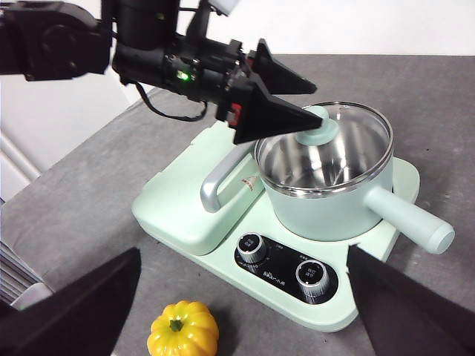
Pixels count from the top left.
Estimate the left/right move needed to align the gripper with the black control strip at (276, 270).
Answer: 38 millimetres to the right, approximately.
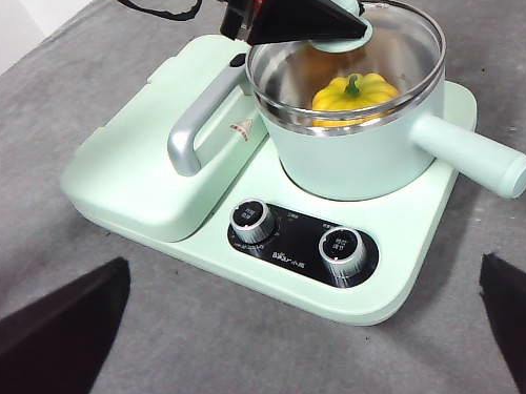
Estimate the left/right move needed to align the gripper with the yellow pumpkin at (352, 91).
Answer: 41 millimetres to the right, approximately.
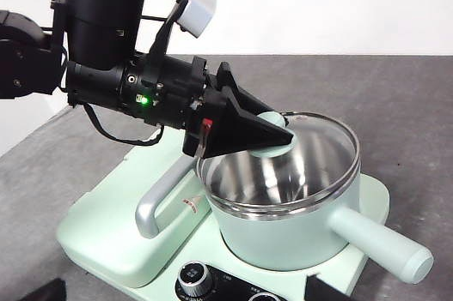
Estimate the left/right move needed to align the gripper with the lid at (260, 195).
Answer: 79 millimetres to the right, approximately.
